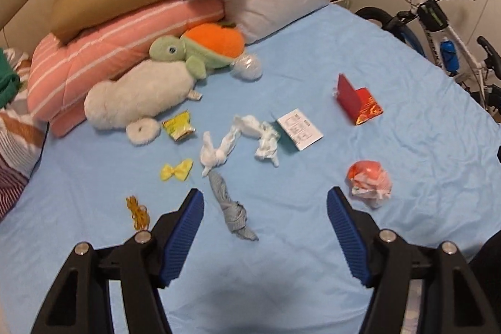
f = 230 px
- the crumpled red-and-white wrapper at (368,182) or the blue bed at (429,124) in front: crumpled red-and-white wrapper
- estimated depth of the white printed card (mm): 463
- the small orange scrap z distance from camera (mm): 361
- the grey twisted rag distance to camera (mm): 351
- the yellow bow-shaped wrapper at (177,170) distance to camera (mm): 412
